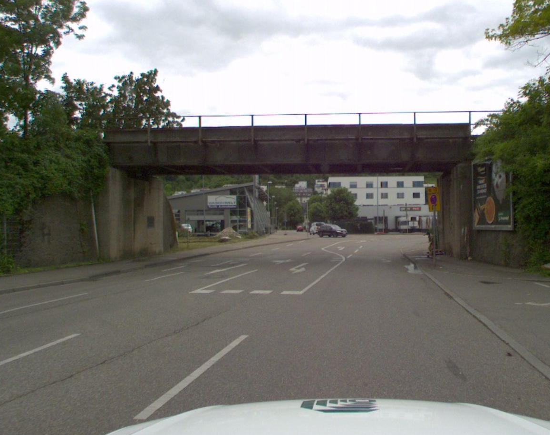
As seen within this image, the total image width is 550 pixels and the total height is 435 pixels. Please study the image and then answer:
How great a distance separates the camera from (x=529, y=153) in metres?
14.4

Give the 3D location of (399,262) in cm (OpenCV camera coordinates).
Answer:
(577, 204, 2038)

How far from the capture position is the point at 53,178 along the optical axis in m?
19.4

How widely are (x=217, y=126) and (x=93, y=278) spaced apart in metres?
8.80

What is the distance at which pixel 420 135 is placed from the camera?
67.7ft

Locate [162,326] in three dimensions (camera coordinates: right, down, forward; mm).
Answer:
(-1752, 1736, 7707)

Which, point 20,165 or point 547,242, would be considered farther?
point 20,165

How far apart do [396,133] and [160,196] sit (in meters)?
14.3

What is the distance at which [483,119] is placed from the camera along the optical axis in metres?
17.6

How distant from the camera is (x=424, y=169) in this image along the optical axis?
2435 cm

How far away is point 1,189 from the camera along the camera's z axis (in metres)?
18.3

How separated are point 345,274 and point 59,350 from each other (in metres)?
10.1

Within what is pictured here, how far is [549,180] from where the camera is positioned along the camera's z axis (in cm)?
1342

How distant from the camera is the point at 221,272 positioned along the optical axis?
1688 cm

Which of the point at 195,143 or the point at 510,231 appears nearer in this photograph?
the point at 510,231

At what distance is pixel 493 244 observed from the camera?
16445 mm

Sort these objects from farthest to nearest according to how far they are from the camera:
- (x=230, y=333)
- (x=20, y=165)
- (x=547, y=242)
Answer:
(x=20, y=165) > (x=547, y=242) > (x=230, y=333)

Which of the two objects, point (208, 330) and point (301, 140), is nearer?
point (208, 330)

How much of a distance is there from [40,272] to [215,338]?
14.3m

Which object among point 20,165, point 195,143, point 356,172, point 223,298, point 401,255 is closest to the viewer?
point 223,298

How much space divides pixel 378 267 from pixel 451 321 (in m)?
11.1

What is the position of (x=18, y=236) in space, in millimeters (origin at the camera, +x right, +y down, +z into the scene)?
(-9297, 728, 18429)

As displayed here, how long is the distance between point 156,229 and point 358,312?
2072 cm
